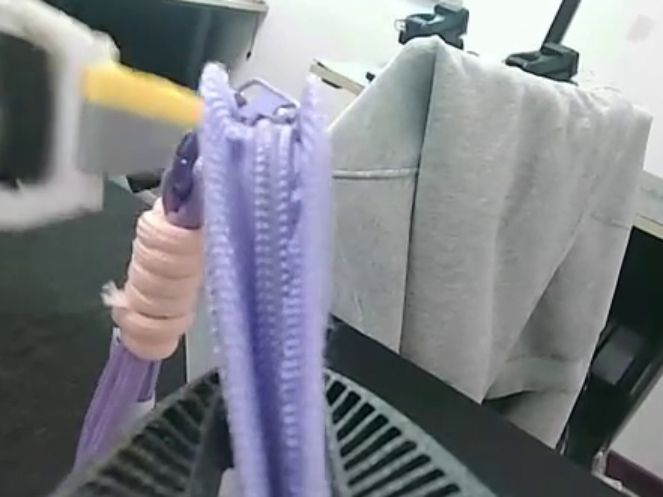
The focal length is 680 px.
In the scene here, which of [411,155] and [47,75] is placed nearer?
[47,75]

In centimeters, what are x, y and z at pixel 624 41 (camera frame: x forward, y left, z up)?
(155.9, -66.0, 46.8)

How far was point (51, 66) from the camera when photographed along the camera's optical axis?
0.16 meters

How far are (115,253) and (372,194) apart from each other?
8.75 inches

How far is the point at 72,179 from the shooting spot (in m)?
0.17

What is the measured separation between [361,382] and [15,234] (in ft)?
0.99

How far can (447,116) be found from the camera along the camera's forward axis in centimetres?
53.7

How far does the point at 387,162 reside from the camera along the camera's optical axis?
557 mm

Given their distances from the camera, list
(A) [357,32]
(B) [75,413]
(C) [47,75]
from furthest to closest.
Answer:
(A) [357,32] > (B) [75,413] > (C) [47,75]

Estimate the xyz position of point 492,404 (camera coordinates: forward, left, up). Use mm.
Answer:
(810, -191, -186)

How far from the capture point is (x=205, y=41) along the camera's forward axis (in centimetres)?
226.6

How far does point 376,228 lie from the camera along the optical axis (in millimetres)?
570

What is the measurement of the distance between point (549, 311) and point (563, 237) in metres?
0.09

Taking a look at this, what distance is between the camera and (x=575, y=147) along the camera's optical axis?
609 mm

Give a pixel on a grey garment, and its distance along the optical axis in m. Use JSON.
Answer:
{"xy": [489, 219], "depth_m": 0.581}

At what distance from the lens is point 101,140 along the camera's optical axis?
16.5 cm

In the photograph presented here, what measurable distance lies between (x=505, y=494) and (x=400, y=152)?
10.62 inches

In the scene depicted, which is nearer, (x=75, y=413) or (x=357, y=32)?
(x=75, y=413)
